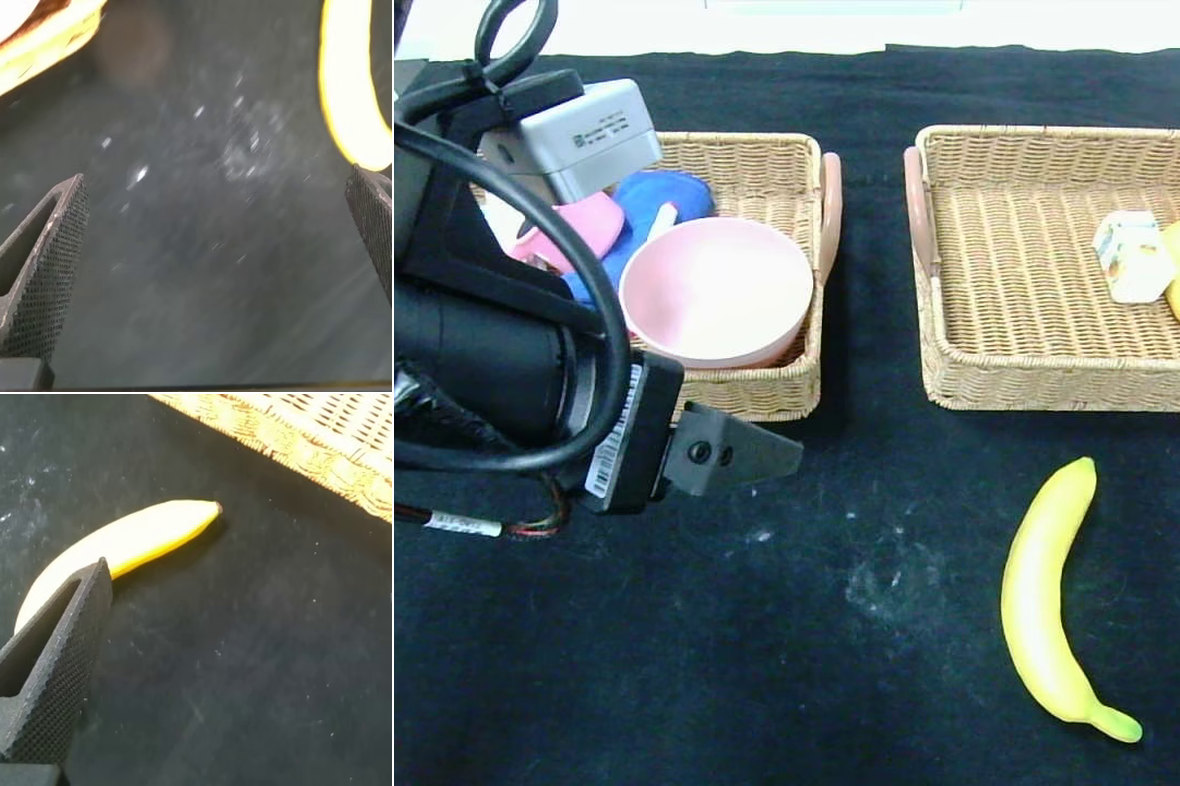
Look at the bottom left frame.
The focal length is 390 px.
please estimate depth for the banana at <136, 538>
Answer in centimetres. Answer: 27.2 centimetres.
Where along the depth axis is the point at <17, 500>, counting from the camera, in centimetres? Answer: 32.1 centimetres.
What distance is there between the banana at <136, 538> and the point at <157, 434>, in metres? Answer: 0.091 metres.
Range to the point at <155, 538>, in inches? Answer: 10.6 inches.
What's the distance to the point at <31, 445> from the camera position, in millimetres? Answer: 324 millimetres.
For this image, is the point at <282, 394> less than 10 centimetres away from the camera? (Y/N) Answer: N.
